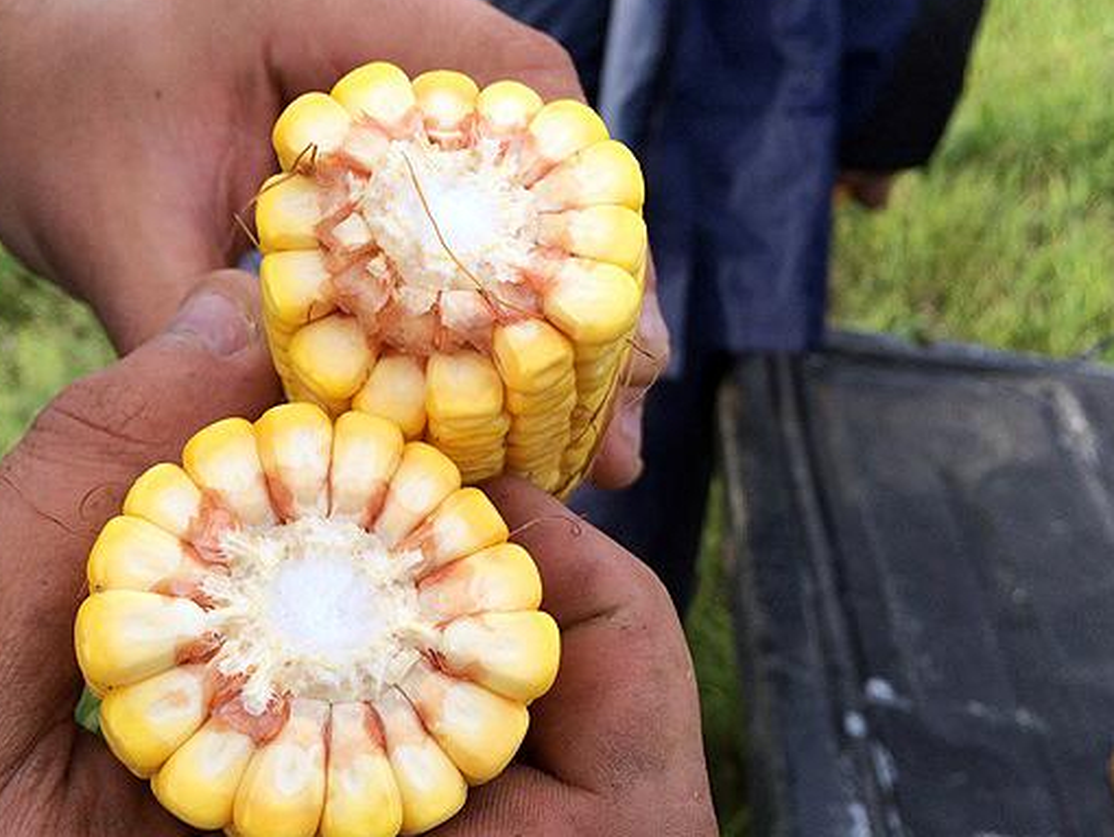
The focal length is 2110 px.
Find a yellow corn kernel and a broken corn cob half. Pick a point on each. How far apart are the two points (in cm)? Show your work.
Yellow corn kernel: pixel (134, 634), depth ≈ 21.7 cm
Broken corn cob half: pixel (453, 265), depth ≈ 23.2 cm
Gap in the image plane ≈ 5.1 cm
Depth gap = 23.2 - 21.7 = 1.5 cm
Total distance = sqrt(gap in the image plane^2 + depth gap^2) = sqrt(5.1^2 + 1.5^2) = 5.3 cm
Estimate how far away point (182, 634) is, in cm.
22.0
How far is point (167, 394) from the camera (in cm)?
23.9
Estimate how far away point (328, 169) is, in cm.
23.7
